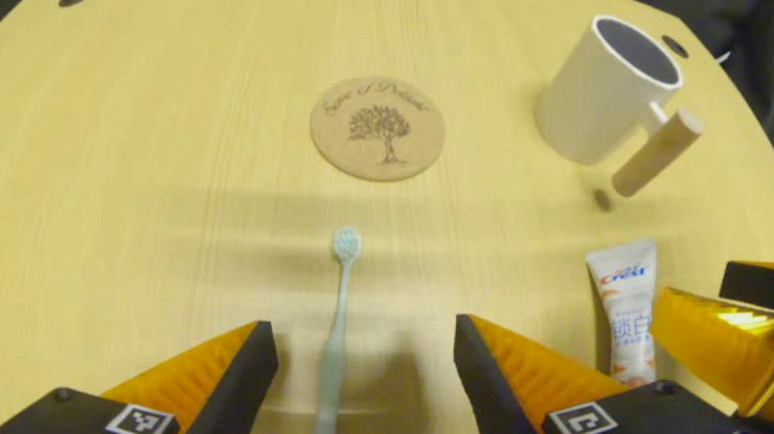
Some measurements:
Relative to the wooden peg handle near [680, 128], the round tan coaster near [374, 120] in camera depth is farther.
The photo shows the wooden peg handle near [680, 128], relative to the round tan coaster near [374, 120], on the right.
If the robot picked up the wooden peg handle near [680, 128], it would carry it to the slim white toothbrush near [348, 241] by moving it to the left in the frame.
